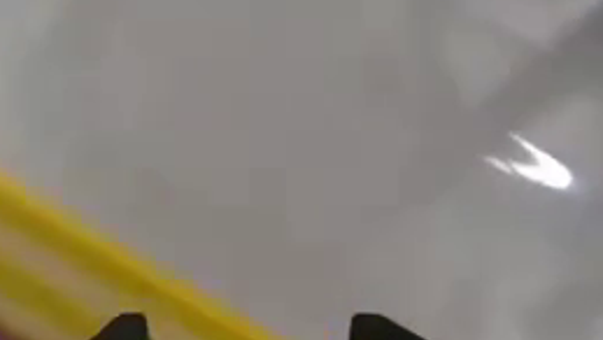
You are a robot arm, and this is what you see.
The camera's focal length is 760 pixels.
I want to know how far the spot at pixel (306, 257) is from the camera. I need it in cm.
~27.1 centimetres

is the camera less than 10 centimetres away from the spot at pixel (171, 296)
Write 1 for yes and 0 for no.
0

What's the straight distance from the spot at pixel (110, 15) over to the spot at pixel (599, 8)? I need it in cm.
~31.5 centimetres

